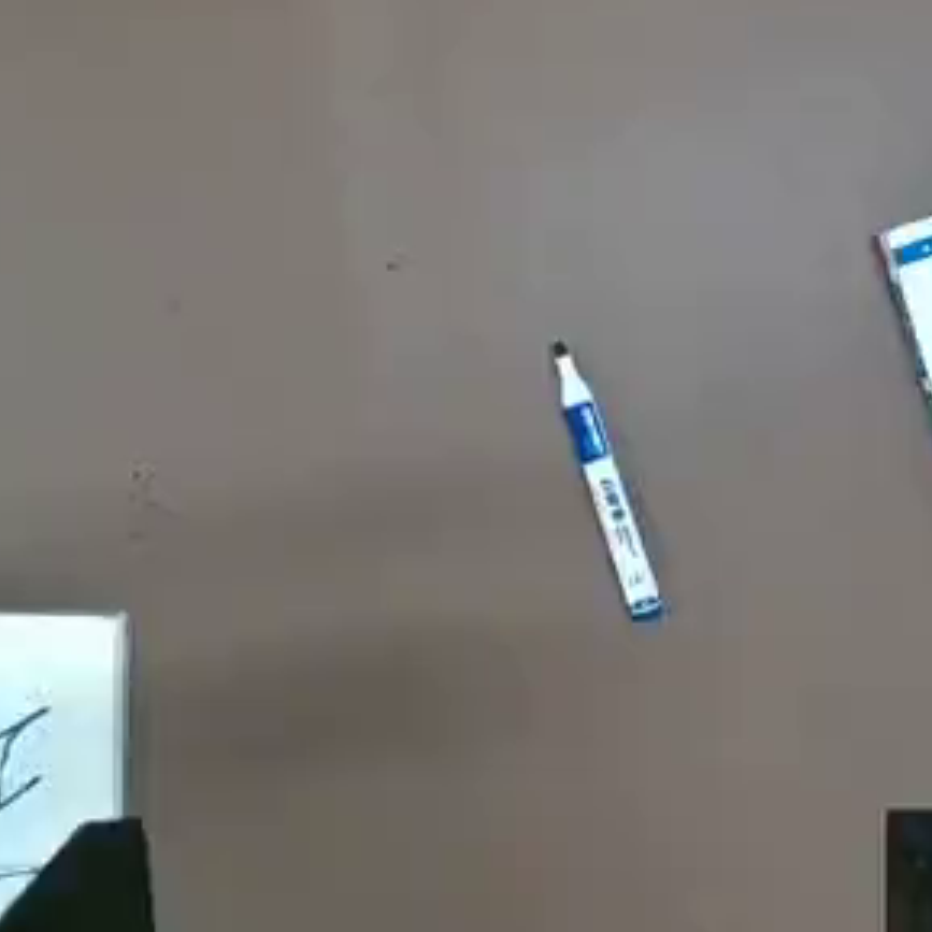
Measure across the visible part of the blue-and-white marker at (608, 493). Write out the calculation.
Actual size ≈ 13.5 cm
Opposite edges: (562, 344), (648, 618)
Apparent size = sqrt((648 - 562)^2 + (618 - 344)^2) = 287 px
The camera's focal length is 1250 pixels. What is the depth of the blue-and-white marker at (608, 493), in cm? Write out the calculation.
Distance = focal length * actual size / apparent size = 1250 * 13.5 / 287 = 58.8 cm
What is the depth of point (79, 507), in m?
0.589
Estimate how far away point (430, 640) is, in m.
0.596
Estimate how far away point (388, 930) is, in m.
0.600
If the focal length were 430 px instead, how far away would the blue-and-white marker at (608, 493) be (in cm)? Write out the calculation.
Distance = focal length * actual size / apparent size = 430 * 13.5 / 287 = 20.2 cm
